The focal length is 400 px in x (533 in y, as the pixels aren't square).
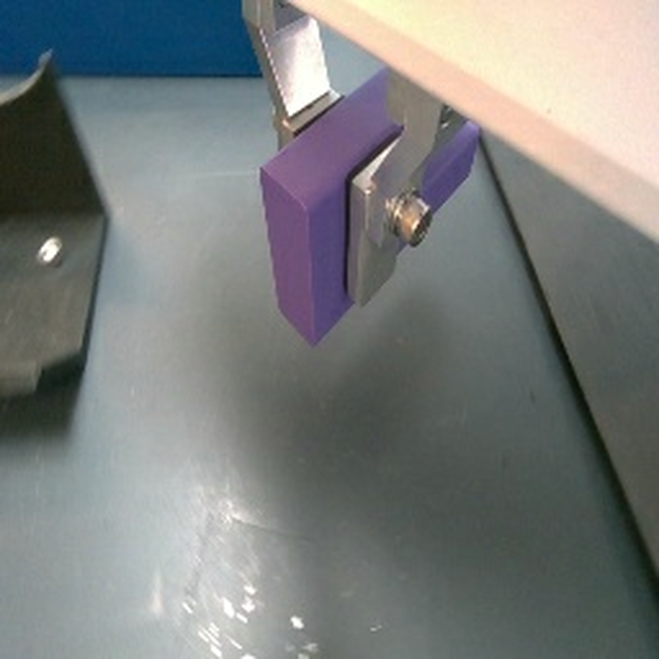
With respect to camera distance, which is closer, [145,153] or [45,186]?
[45,186]

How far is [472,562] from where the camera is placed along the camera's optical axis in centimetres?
17.2

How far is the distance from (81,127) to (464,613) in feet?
1.03

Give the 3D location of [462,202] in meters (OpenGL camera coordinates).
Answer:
(0.093, 0.064, -0.266)

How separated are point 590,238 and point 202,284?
0.21m

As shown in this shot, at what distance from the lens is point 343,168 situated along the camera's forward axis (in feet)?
0.39

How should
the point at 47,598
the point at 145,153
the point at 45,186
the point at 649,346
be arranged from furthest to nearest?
the point at 145,153 → the point at 45,186 → the point at 649,346 → the point at 47,598

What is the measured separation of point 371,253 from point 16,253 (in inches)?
7.84

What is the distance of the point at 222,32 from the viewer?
0.28 metres

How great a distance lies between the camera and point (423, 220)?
115mm

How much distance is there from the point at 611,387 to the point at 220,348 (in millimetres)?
194

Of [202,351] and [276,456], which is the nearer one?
[276,456]

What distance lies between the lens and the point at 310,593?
162mm

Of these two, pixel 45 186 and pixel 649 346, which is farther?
pixel 45 186

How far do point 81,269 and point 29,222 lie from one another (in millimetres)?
42

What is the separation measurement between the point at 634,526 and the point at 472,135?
0.15 meters

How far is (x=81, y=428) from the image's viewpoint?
184mm

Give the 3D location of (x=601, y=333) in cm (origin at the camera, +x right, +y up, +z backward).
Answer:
(14.1, -0.1, -20.1)

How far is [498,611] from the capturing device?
0.16 m

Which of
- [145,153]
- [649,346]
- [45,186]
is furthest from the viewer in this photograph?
[145,153]

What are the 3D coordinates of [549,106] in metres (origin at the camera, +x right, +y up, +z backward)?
(0.034, 0.025, -0.060)

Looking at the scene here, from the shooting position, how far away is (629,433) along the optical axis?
184 mm

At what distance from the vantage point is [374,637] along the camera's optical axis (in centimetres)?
15.7
